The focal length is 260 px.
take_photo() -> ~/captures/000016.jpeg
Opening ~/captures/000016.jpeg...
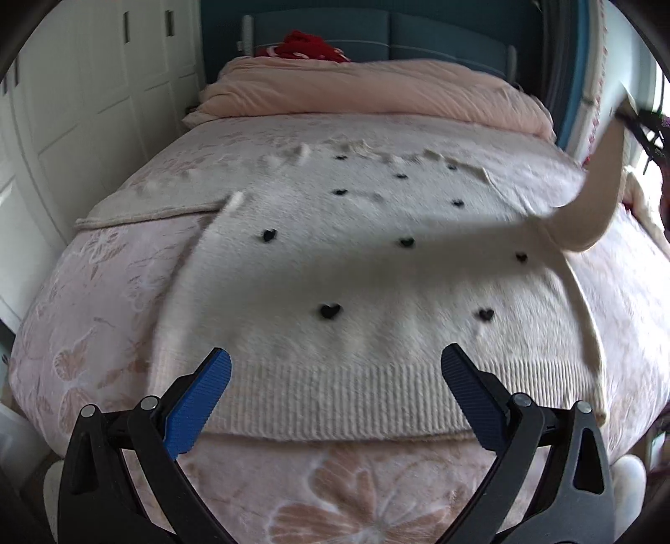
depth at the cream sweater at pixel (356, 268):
0.256m
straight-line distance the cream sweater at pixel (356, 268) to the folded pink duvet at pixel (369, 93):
0.772m
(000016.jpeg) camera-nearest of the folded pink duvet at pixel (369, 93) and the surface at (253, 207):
The surface at (253, 207)
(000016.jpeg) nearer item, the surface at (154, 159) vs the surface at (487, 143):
The surface at (154, 159)
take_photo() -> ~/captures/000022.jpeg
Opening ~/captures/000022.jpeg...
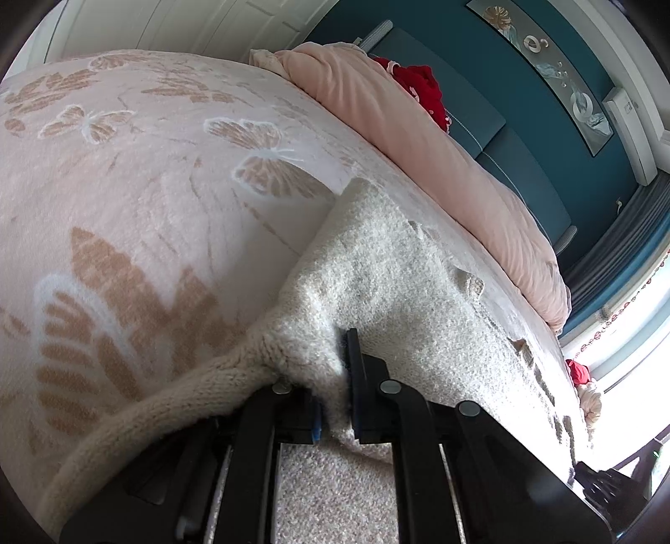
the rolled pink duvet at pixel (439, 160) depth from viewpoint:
0.556m
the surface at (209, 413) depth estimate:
0.060m
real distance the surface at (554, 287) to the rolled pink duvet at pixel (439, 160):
0.927m
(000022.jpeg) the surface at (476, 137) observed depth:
1.157m
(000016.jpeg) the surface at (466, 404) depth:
0.078m
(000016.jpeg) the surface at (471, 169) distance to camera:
0.441m
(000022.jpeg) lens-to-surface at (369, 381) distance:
0.080m
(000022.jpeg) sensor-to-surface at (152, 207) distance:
0.092m
